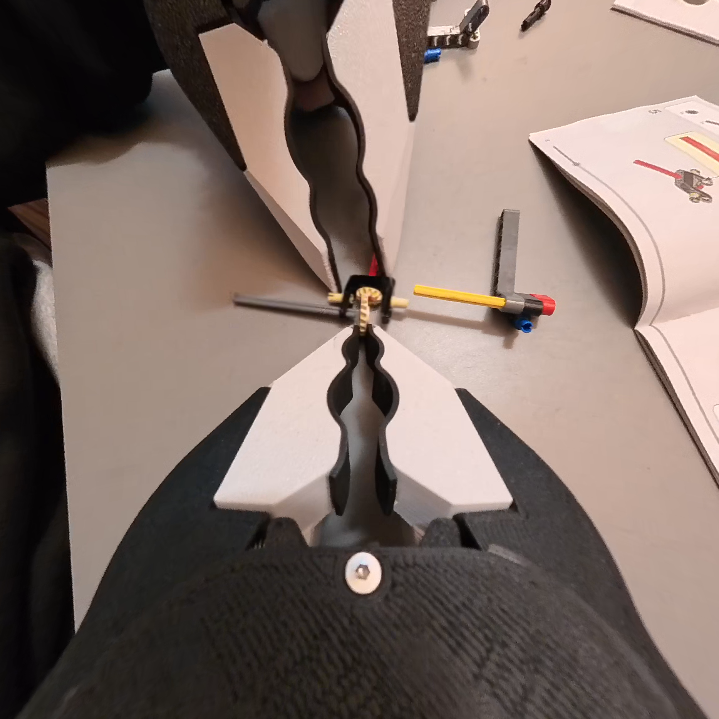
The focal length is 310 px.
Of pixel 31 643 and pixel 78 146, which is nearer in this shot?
pixel 31 643

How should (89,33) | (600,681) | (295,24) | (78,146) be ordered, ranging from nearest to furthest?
1. (600,681)
2. (295,24)
3. (89,33)
4. (78,146)

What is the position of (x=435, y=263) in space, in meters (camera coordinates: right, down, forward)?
(0.041, -0.051, 0.163)

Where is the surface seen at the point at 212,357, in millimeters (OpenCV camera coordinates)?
(-73, -1, 157)

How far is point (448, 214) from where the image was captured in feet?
0.560

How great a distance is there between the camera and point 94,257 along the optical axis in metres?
0.176

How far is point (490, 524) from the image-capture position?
0.060 m

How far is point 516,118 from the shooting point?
0.185 meters

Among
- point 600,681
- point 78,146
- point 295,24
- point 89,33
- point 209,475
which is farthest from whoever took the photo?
point 78,146

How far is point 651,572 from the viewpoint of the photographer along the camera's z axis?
4.81 inches

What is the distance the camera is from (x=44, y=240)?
247mm

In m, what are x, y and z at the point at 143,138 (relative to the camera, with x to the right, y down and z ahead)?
(-0.136, -0.140, 0.197)

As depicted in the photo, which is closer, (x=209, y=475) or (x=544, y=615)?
(x=544, y=615)

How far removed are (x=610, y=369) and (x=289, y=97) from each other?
0.179 meters

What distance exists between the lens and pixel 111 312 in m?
0.166

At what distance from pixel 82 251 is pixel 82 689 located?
21.0cm

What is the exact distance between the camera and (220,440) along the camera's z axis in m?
0.078

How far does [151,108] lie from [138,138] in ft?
0.081

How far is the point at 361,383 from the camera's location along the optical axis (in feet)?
0.490

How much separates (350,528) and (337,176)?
186 millimetres

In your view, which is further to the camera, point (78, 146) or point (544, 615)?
point (78, 146)

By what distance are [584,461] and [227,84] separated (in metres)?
0.206

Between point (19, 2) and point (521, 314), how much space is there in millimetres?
268
